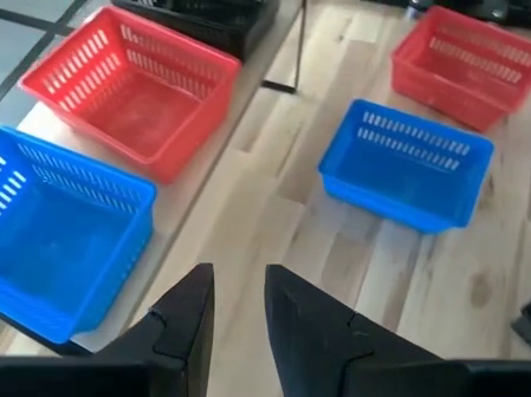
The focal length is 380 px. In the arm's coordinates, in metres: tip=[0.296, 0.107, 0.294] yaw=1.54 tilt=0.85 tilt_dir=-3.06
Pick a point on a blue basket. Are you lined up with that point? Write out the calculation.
Blue basket: pixel (31, 230)
Spot straight below the gripper: (263, 381)
Offset right in the image ≈ -0.183 m
Offset up in the image ≈ 0.105 m
Image right, in the arm's axes = (cos(yaw), sin(yaw)) = (cos(1.54), sin(1.54)) = (0.031, 1.000)
Image up, in the arm's axes = (-sin(yaw), cos(yaw)) = (-1.000, 0.031)
Move = offset right * image right + offset up * image up = -0.183 * (0.031, 1.000) + 0.105 * (-1.000, 0.031) = (-0.111, -0.180) m
Goal = tip + move = (0.296, 0.107) + (-0.111, -0.180) = (0.185, -0.073) m
Length of the move = sqrt((-0.111)^2 + (-0.180)^2) = 0.211 m
Lined up (within 0.02 m)? 0.211 >= 0.02, so no
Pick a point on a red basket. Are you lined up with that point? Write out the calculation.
Red basket: pixel (135, 84)
Spot straight below the gripper: (263, 381)
Offset right in the image ≈ -0.105 m
Offset up in the image ≈ 0.256 m
Image right, in the arm's axes = (cos(yaw), sin(yaw)) = (cos(1.54), sin(1.54)) = (0.031, 1.000)
Image up, in the arm's axes = (-sin(yaw), cos(yaw)) = (-1.000, 0.031)
Move = offset right * image right + offset up * image up = -0.105 * (0.031, 1.000) + 0.256 * (-1.000, 0.031) = (-0.259, -0.097) m
Goal = tip + move = (0.296, 0.107) + (-0.259, -0.097) = (0.037, 0.010) m
Length of the move = sqrt((-0.259)^2 + (-0.097)^2) = 0.277 m
Lined up (within 0.02 m)? 0.277 >= 0.02, so no
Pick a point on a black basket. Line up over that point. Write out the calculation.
Black basket: pixel (227, 24)
Spot straight below the gripper: (263, 381)
Offset right in the image ≈ -0.011 m
Offset up in the image ≈ 0.280 m
Image right, in the arm's axes = (cos(yaw), sin(yaw)) = (cos(1.54), sin(1.54)) = (0.031, 1.000)
Image up, in the arm's axes = (-sin(yaw), cos(yaw)) = (-1.000, 0.031)
Move = offset right * image right + offset up * image up = -0.011 * (0.031, 1.000) + 0.280 * (-1.000, 0.031) = (-0.280, -0.002) m
Goal = tip + move = (0.296, 0.107) + (-0.280, -0.002) = (0.016, 0.105) m
Length of the move = sqrt((-0.280)^2 + (-0.002)^2) = 0.280 m
Already lined up (within 0.02 m)? 0.280 >= 0.02, so no
